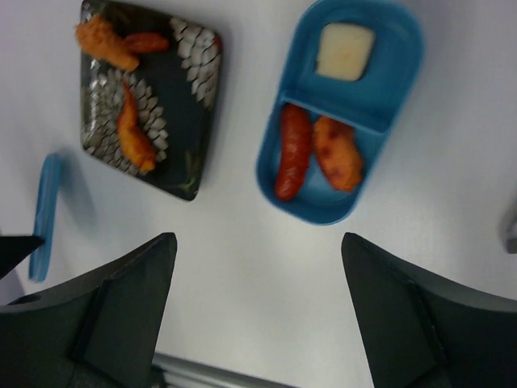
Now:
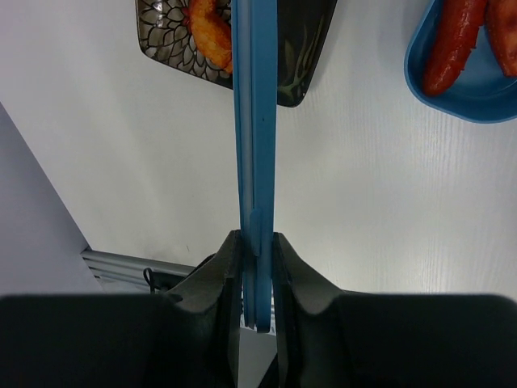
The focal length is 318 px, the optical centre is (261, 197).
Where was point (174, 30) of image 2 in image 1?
[109, 136]
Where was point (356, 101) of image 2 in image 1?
[242, 200]
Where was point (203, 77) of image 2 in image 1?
[127, 171]
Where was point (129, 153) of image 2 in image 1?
[74, 229]
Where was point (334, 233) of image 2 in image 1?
[238, 316]
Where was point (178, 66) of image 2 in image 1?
[109, 162]
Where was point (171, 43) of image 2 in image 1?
[106, 145]
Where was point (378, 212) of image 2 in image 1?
[271, 298]
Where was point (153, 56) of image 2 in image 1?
[91, 152]
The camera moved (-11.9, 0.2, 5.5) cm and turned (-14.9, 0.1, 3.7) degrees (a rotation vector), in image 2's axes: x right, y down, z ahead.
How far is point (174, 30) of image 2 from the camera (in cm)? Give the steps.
Match in image 1: (109, 136)
Lens distortion: small
Corrected for the turn = (109, 136) rotated by (14.9, -0.1, -3.7) degrees = (88, 55)
Shift in x = 88 - 174 = -86 px
Pixels from centre = 88 - 261 = -173 px
Depth = (focal length × move right - pixels from centre × move ahead) / shift = (318 × (-11.9) - (-173) × 5.5) / (-86) = (-3784.2 - (-951.5)) / (-86) = -2832.7 / (-86) = 32.9 cm
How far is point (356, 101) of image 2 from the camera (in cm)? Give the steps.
Match in image 1: (242, 200)
Lens distortion: small
Corrected for the turn = (242, 200) rotated by (14.9, -0.1, -3.7) degrees = (238, 117)
Shift in x = 238 - 356 = -118 px
Pixels from centre = 238 - 261 = -23 px
Depth = (focal length × move right - pixels from centre × move ahead) / shift = (318 × (-11.9) - (-23) × 5.5) / (-118) = (-3784.2 - (-126.5)) / (-118) = -3657.7 / (-118) = 31.0 cm
